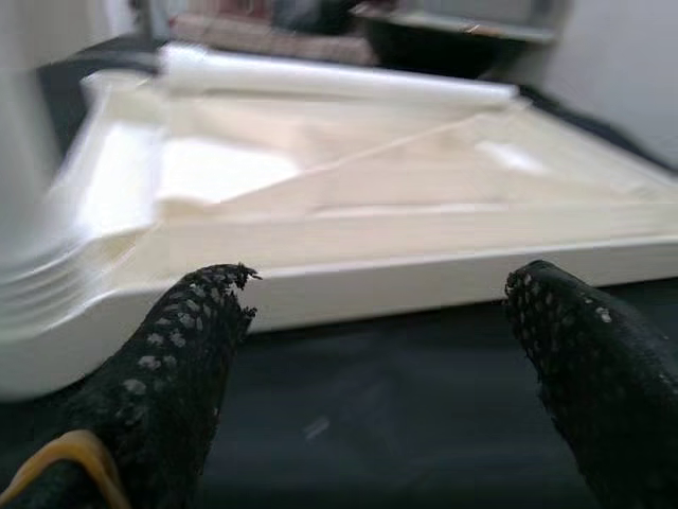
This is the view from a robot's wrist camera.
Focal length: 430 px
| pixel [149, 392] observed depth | 6 cm |
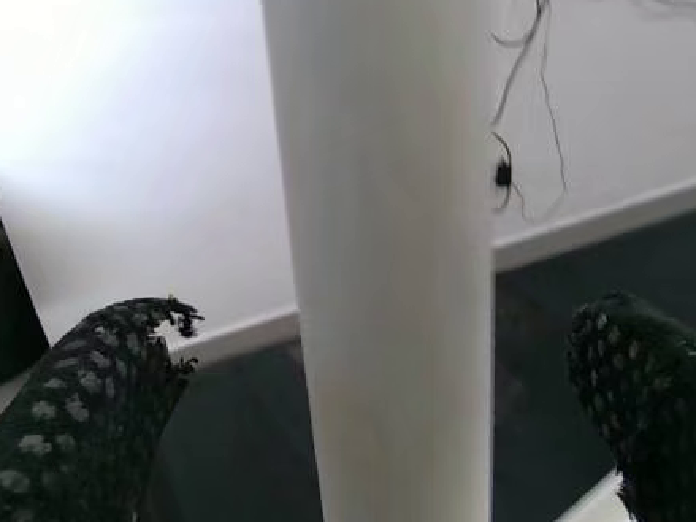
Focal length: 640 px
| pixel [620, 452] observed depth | 9 cm |
